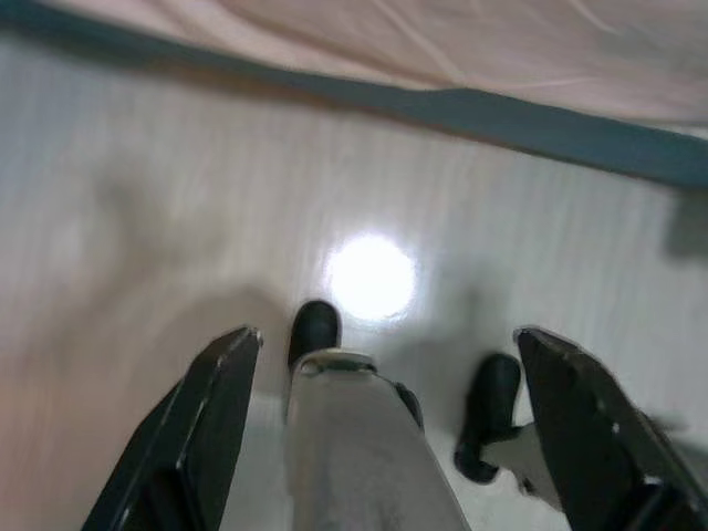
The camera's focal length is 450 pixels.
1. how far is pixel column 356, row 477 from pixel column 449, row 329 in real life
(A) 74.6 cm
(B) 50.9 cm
B
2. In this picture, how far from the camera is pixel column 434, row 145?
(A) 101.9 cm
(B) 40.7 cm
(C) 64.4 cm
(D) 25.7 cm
C
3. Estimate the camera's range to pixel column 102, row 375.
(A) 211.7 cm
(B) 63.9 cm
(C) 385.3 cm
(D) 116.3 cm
B
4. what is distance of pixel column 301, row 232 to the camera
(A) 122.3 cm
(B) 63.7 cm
B
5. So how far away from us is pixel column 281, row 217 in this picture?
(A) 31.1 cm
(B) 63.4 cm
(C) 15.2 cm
B
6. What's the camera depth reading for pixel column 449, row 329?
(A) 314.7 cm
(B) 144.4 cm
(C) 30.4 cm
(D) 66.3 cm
D
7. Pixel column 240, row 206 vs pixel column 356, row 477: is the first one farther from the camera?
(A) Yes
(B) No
A
